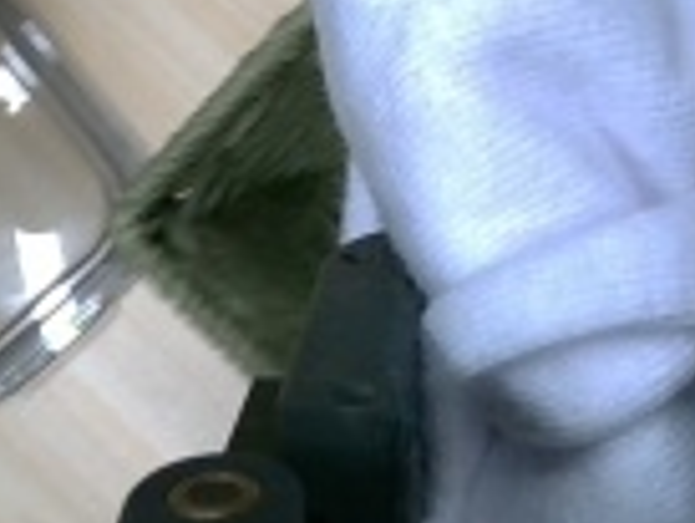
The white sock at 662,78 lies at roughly 9.2 centimeters from the camera.
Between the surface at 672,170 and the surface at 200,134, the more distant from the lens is the surface at 200,134.
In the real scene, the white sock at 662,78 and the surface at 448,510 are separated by 4.5 centimeters, point to point.
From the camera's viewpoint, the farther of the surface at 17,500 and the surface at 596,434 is the surface at 17,500.
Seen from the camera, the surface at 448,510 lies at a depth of 10.4 centimeters.
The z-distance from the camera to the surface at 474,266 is 8.9 centimeters.
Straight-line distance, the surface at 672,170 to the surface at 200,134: 12.9 centimeters.
